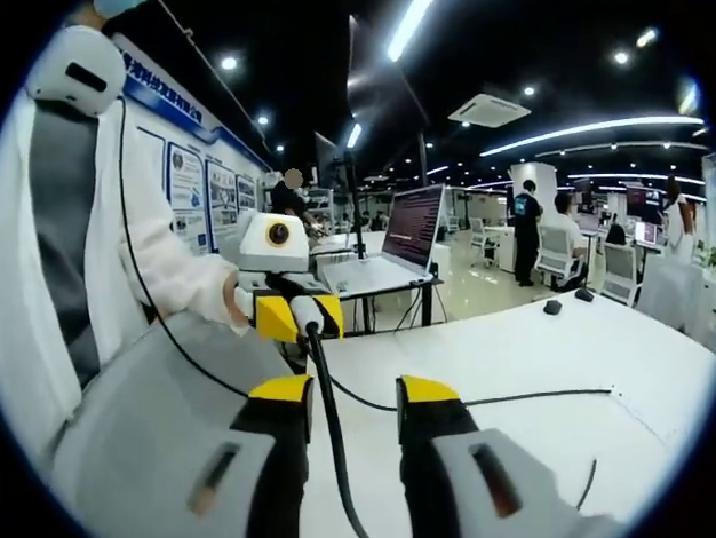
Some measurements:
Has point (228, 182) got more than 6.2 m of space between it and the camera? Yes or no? No.
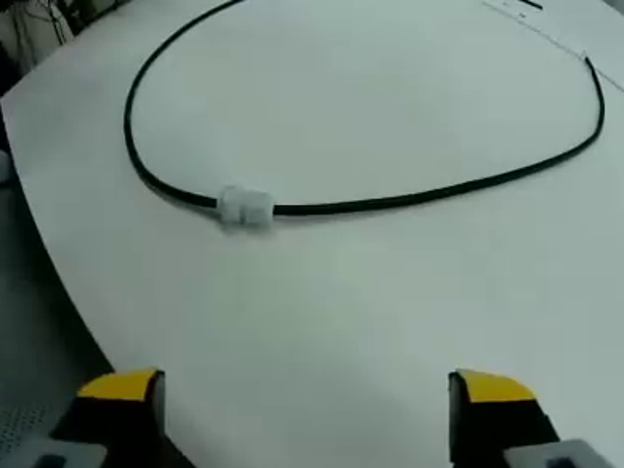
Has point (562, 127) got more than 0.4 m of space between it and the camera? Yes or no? No.
